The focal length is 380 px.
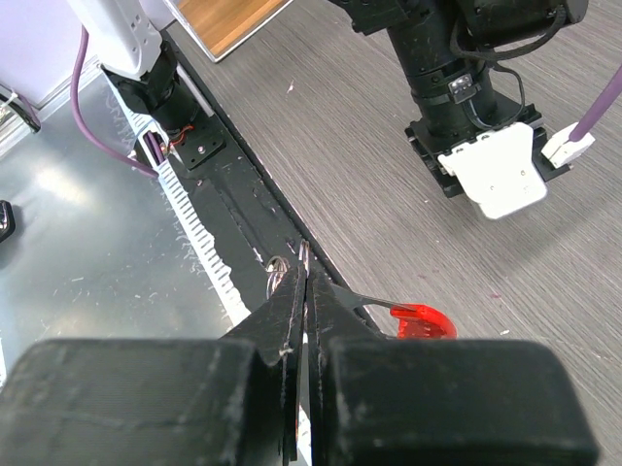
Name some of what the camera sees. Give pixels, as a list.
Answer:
- red strip (426, 321)
- silvery ring (277, 273)

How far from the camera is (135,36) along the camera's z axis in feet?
1.381

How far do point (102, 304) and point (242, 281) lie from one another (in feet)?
0.715

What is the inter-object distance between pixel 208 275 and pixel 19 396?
47.2 cm

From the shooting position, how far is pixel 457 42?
253 mm

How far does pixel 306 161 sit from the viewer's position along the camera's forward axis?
0.502m

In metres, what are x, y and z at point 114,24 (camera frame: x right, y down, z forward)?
(-0.207, -0.217, 0.392)

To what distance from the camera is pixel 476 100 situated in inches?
11.17

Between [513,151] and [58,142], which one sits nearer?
[513,151]

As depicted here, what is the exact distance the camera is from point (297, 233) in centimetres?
46.9

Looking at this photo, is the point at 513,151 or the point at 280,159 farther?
the point at 280,159

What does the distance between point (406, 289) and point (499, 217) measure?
6.88 inches

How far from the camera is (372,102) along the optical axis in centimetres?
50.0

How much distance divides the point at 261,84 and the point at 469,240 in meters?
0.380

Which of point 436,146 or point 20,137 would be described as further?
point 20,137

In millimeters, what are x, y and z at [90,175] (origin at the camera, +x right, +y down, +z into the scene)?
(-370, -96, 630)

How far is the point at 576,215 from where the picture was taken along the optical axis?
375 mm

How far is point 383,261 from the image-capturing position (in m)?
0.423
